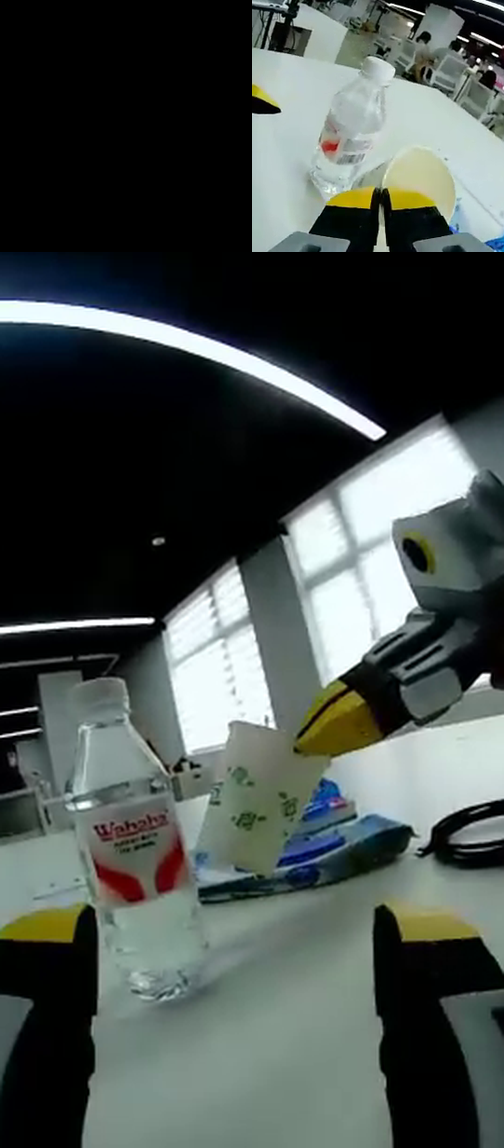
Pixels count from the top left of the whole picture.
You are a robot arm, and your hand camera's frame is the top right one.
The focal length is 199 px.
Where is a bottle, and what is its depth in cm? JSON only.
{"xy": [352, 126], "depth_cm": 18.9}
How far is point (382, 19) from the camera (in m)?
4.646
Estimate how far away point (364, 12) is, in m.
4.624
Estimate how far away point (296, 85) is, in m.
0.456
